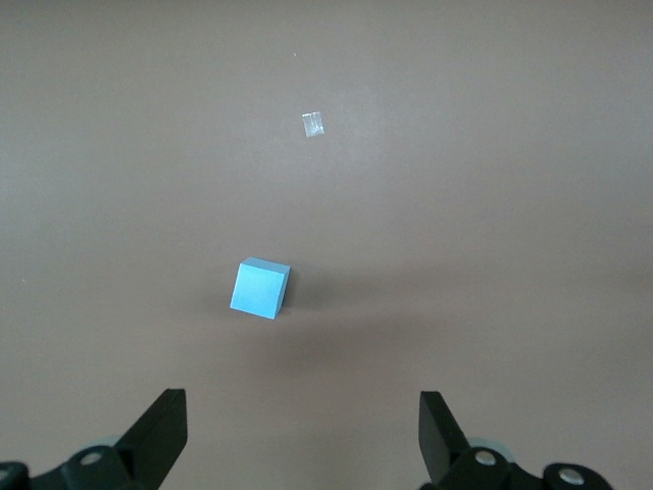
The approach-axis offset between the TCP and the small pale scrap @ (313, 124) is 38.2 cm.
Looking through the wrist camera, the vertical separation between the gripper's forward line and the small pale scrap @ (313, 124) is 19.7 cm up.
